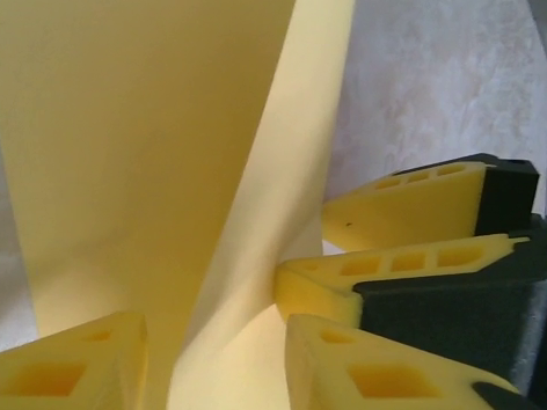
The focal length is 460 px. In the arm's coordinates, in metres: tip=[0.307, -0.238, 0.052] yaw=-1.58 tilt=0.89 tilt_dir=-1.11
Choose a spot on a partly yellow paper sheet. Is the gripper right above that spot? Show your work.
Partly yellow paper sheet: at (135, 5)
Going straight down, the gripper lands at: (112, 290)
Gap right in the image ≈ 0.007 m
Gap up in the image ≈ 0.073 m
Image right, in the arm's axes = (cos(yaw), sin(yaw)) = (cos(-1.58), sin(-1.58)) = (-0.009, -1.000)
Image up, in the arm's axes = (-sin(yaw), cos(yaw)) = (1.000, -0.009)
Move = gap right × image right + gap up × image up = 0.007 × (-0.009, -1.000) + 0.073 × (1.000, -0.009) = (0.073, -0.008) m
New position = tip + move = (0.307, -0.238) + (0.073, -0.008) = (0.380, -0.246) m
Distance to move = √(0.073² + (-0.008)²) = 0.073 m
Lined up (within 0.02 m)? 0.073 ≥ 0.02, so no
